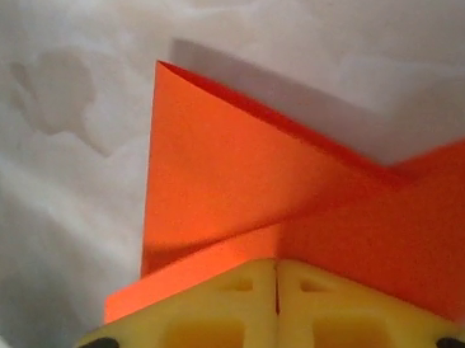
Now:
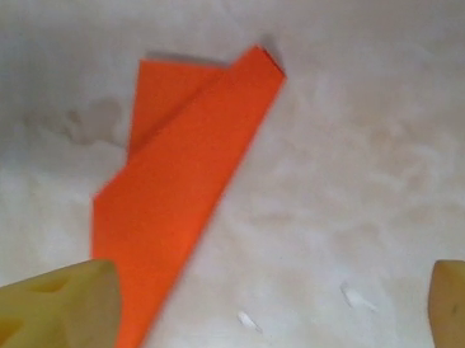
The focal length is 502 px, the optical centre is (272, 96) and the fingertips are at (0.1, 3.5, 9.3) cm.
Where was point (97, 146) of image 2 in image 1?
[65, 141]
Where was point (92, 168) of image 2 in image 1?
[65, 176]
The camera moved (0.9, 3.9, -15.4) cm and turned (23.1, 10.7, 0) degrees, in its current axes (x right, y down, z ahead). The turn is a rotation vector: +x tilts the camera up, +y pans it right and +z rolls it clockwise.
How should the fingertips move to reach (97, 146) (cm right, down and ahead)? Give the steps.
Match in image 1: (65, 141)
Lens distortion: small
Without the rotation = (65, 141) rotated by (-23.1, -10.7, 0) degrees = (-97, 385)
Parallax in y = 385 - 146 = 239 px
Pixels from centre = 385 - 96 = 289 px
Depth = (focal length × move down - pixels from centre × move ahead) / parallax = (502 × 3.9 - 289 × (-15.4)) / 239 = (1957.8 - (-4450.6)) / 239 = 6408.4 / 239 = 26.8 cm
Right of the camera = (x - centre x) × depth / focal length = (97 - 272) × 26.8 / 502 = -9.3 cm
Down from the camera = (y - centre y) × depth / focal length = (146 - 96) × 26.8 / 502 = 2.7 cm
Offset = (right, down, depth) - fingertips = (-9.3, 2.7, 26.8) - (0.1, 3.5, 9.3) = (-9.4, -0.8, 17.5) cm
Would closing now pinch that exact spot? no
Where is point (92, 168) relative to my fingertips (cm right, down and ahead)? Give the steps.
Match in image 1: (65, 176)
Lens distortion: small
Without the rotation = (65, 176) rotated by (-23.1, -10.7, 0) degrees = (-108, 438)
Parallax in y = 438 - 168 = 270 px
Pixels from centre = 438 - 96 = 342 px
Depth = (focal length × move down - pixels from centre × move ahead) / parallax = (502 × 3.9 - 342 × (-15.4)) / 270 = (1957.8 - (-5266.8)) / 270 = 7224.6 / 270 = 26.8 cm
Right of the camera = (x - centre x) × depth / focal length = (92 - 272) × 26.8 / 502 = -9.6 cm
Down from the camera = (y - centre y) × depth / focal length = (168 - 96) × 26.8 / 502 = 3.8 cm
Offset = (right, down, depth) - fingertips = (-9.6, 3.8, 26.8) - (0.1, 3.5, 9.3) = (-9.7, 0.3, 17.5) cm
Would closing now pinch that exact spot? no
